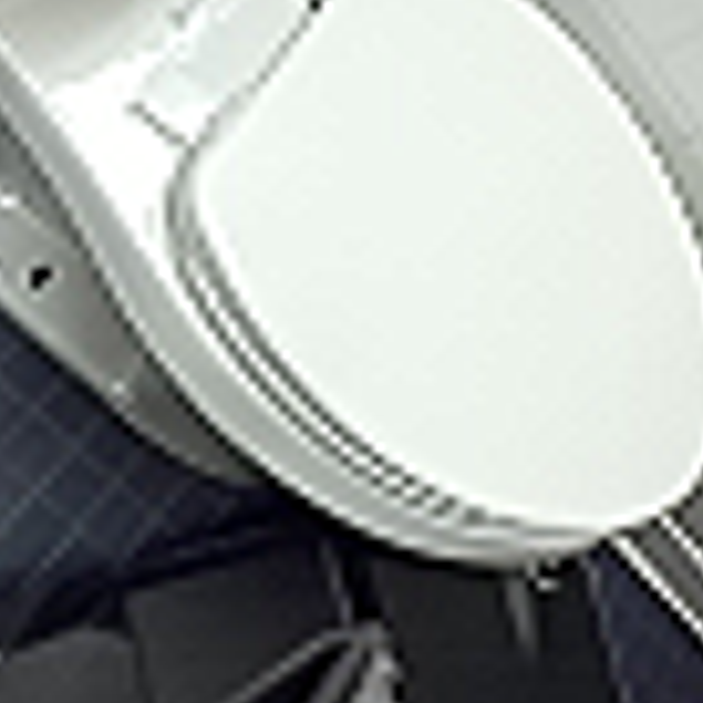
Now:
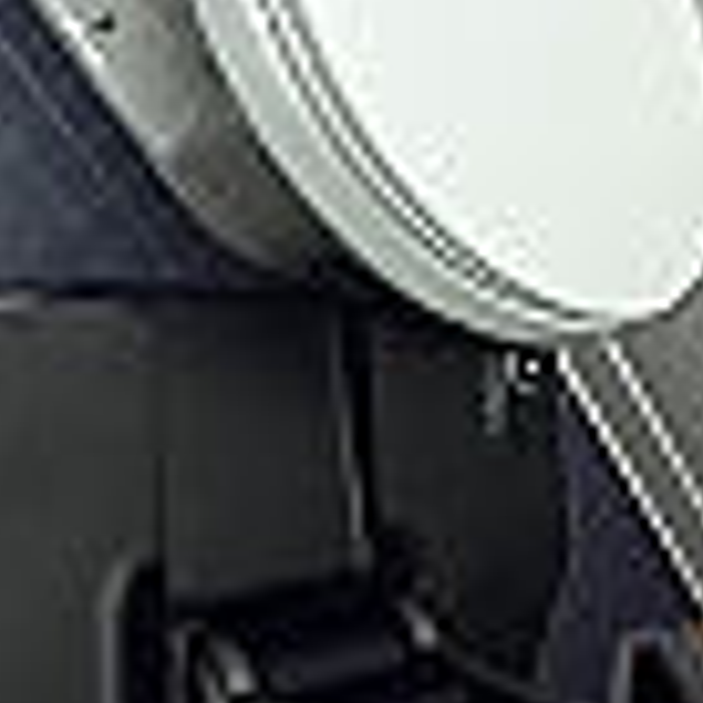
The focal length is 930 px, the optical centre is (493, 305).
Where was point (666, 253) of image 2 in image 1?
[675, 442]
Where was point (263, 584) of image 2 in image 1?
out of view
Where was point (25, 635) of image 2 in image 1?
out of view
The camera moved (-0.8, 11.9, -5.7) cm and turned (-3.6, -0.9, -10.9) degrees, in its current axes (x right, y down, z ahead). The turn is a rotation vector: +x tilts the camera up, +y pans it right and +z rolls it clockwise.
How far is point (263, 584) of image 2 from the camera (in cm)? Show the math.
In image 1: out of view, so can't triangulate
Depth ≈ 73.7 cm
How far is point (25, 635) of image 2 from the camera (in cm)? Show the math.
In image 1: out of view, so can't triangulate
Depth ≈ 60.5 cm
